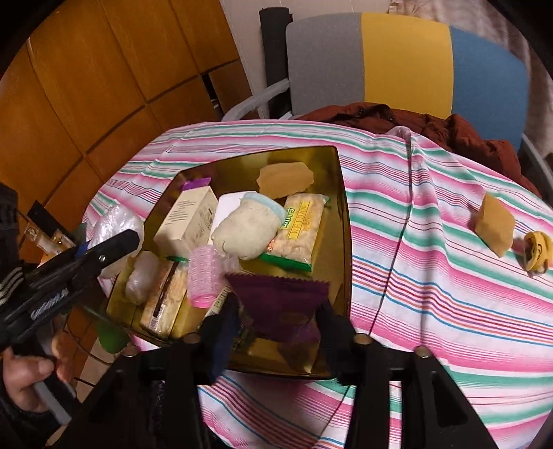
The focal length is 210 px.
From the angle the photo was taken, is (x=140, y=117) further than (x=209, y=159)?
Yes

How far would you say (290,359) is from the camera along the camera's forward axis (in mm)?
176

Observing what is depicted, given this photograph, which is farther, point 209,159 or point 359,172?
point 209,159

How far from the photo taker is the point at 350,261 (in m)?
0.162

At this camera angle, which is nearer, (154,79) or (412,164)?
(412,164)

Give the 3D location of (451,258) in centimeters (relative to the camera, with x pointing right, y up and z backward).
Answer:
(21.1, -2.0, -18.9)

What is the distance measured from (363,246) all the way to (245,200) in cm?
14.0

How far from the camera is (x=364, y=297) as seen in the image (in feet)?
0.629

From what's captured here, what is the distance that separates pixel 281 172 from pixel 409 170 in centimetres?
20.9

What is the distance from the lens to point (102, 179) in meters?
0.672

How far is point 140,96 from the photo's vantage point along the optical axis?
670mm

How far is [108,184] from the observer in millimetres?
620

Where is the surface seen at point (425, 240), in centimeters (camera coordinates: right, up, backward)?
(17.5, 0.2, -20.4)

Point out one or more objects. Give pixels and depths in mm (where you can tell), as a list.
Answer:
- gold tray (340,193)
- striped cloth (431,276): 175 mm

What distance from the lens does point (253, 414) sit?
0.497 ft

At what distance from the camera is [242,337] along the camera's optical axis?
0.654ft

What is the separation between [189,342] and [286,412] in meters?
0.141

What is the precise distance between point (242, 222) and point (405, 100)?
0.861 metres
